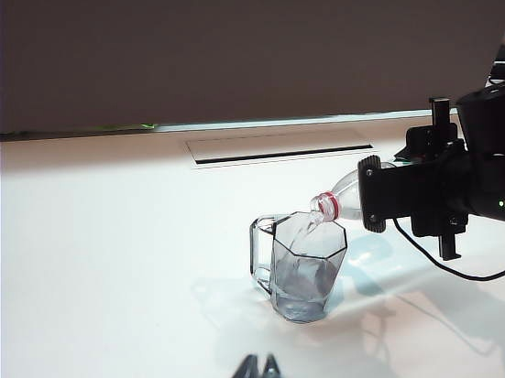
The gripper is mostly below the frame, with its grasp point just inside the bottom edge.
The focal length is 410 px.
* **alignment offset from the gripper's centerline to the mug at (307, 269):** right: 0.5in, then down: 7.1in
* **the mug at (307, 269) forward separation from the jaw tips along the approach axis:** 10.6in
